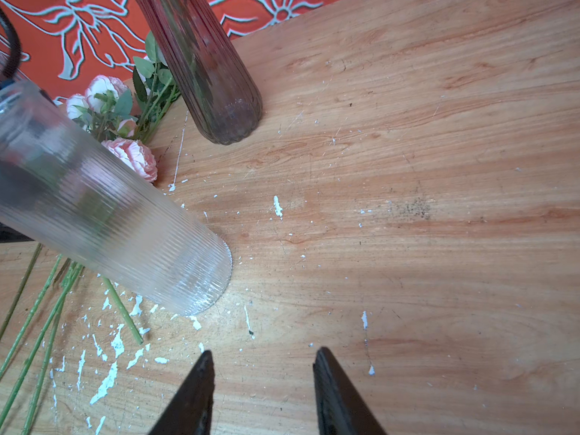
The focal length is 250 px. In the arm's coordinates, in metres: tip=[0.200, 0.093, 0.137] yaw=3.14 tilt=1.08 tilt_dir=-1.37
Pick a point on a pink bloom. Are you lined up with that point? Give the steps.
Pink bloom: pixel (133, 153)
Going straight down, the gripper lands at: (323, 375)
Gap right in the picture ≈ -0.218 m
Gap up in the picture ≈ 0.253 m
Picture right, in the arm's axes = (cos(yaw), sin(yaw)) = (cos(3.14), sin(3.14)) = (-1.000, 0.002)
Picture up, in the arm's axes = (-sin(yaw), cos(yaw)) = (-0.002, -1.000)
Move = gap right × picture right + gap up × picture up = -0.218 × (-1.000, 0.002) + 0.253 × (-0.002, -1.000) = (0.217, -0.253) m
New position = tip + move = (0.200, 0.093) + (0.217, -0.253) = (0.417, -0.160) m
Length of the move = √(0.217² + (-0.253)²) = 0.333 m
Lined up (within 0.02 m)? 0.333 ≥ 0.02, so no
